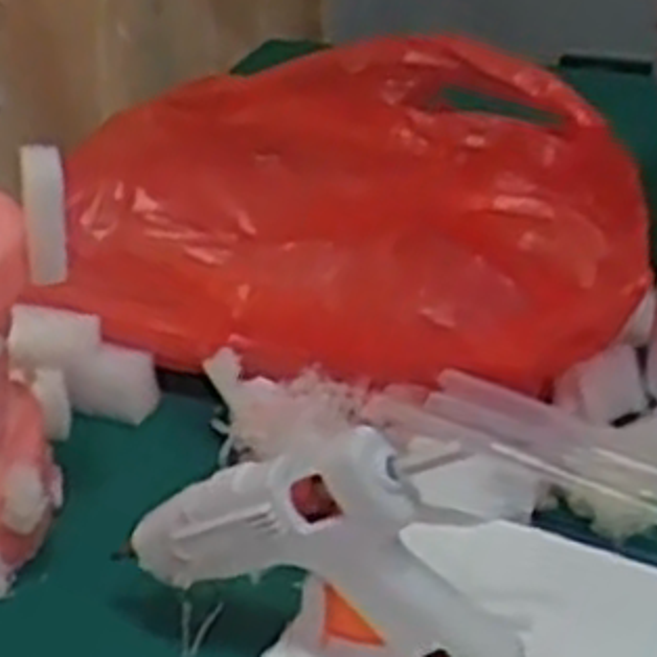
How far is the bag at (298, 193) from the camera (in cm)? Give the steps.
Opposite edges: (65, 185), (649, 224)
True span ≈ 27.7 cm
Apparent span = √((649 − 65)² + (224 − 185)²) = 585 px
Focal length ≈ 1400 px
Distance = focal length × true span / apparent span = 1400 × 27.7 / 585 = 66.3 cm
